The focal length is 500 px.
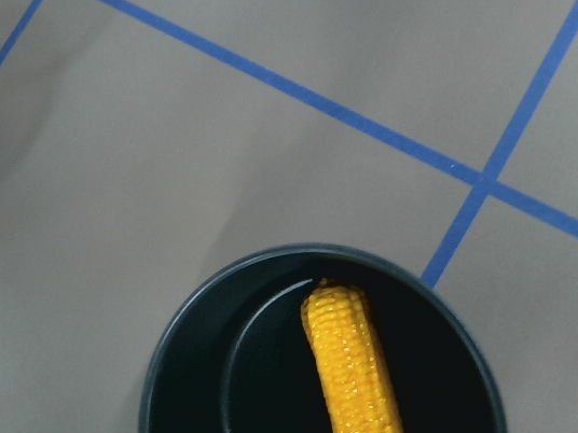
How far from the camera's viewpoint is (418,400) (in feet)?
0.96

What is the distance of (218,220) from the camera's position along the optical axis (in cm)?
35.3

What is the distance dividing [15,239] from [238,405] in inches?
8.85

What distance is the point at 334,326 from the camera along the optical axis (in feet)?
0.90

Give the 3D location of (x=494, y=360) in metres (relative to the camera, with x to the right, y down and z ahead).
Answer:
(0.120, 0.084, 0.291)

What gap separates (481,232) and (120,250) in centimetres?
25.2

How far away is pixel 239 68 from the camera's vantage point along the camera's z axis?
0.37 metres

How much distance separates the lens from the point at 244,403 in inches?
12.63

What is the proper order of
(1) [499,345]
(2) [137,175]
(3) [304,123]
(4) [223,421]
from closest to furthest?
(1) [499,345]
(4) [223,421]
(3) [304,123]
(2) [137,175]

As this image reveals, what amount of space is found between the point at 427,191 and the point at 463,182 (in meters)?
0.02

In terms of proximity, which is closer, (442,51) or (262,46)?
(442,51)

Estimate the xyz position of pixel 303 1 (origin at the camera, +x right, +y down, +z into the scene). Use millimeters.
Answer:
(11, -159, 363)

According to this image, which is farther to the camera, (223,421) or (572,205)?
(223,421)

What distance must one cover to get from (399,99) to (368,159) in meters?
0.05

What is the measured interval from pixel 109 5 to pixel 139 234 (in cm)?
19.8

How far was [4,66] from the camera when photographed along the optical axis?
0.43 metres

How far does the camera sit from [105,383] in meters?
0.35

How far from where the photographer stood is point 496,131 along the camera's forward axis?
311 mm

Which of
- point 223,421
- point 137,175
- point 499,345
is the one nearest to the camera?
point 499,345

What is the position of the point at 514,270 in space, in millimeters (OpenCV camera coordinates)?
(134, 32, 295)

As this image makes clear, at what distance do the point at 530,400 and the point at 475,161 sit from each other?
144 mm

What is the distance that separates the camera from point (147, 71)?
1.280ft

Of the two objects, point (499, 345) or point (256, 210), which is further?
point (256, 210)
